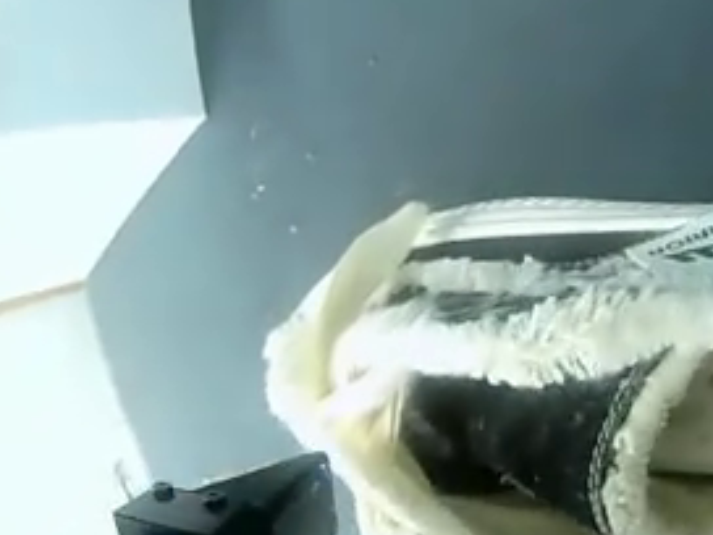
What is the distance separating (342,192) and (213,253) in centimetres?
12.6

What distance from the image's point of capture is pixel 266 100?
270mm

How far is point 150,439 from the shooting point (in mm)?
525

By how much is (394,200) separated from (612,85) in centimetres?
9.7

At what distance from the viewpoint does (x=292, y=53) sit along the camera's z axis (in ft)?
0.82

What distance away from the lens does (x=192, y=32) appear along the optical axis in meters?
0.32

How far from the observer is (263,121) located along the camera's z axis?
0.900 feet

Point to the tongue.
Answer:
(541, 410)

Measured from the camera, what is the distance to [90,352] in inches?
52.55

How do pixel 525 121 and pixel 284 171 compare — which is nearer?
pixel 525 121

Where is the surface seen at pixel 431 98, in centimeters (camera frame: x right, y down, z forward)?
(2.5, -6.2, 19.7)

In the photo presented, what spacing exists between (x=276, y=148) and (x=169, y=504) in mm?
206

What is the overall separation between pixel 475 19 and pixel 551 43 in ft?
0.10

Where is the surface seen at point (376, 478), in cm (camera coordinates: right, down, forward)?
(0.3, 5.2, 13.1)

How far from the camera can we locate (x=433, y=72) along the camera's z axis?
19.4cm

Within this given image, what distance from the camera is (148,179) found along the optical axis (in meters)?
0.38

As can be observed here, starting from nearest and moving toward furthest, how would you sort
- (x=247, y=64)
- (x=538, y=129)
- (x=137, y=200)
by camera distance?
1. (x=538, y=129)
2. (x=247, y=64)
3. (x=137, y=200)

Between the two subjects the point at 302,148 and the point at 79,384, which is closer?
the point at 302,148
